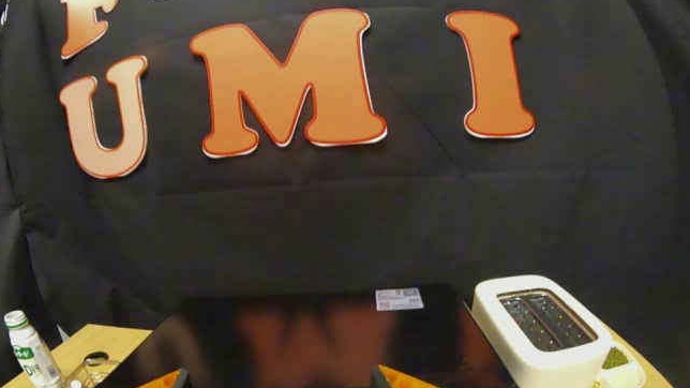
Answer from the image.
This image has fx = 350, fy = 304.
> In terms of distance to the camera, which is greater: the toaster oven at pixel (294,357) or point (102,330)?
point (102,330)
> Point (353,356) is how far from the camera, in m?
0.245
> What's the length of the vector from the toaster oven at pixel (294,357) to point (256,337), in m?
0.050
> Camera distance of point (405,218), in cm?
61.4
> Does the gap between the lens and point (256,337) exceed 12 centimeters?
yes
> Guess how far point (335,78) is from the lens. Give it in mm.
585
